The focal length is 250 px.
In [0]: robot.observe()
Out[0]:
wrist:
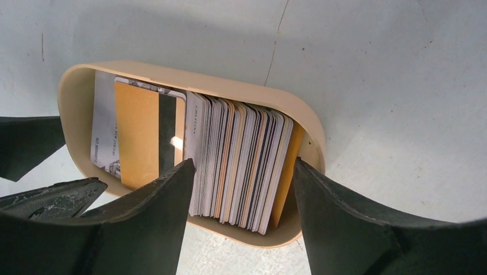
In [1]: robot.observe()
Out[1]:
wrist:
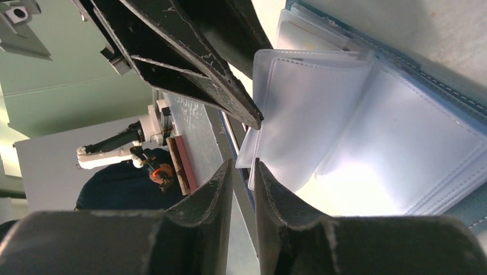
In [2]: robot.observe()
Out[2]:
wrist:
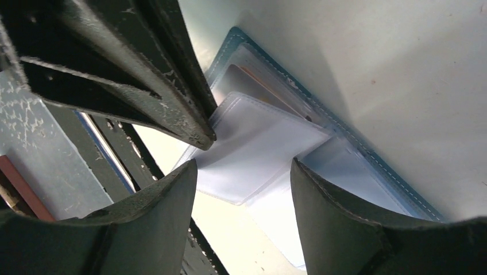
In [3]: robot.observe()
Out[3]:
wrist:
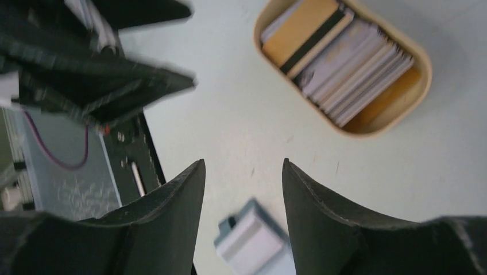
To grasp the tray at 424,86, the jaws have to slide right.
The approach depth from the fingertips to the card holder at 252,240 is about 2 centimeters.
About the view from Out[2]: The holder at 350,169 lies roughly 6 centimeters from the fingertips.
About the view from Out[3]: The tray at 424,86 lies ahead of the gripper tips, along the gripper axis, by 9 centimeters.
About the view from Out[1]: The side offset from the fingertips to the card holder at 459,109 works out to 9 centimeters right.
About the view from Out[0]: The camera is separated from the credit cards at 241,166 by 15 centimeters.
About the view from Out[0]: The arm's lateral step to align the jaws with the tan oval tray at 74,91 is 12 centimeters left.
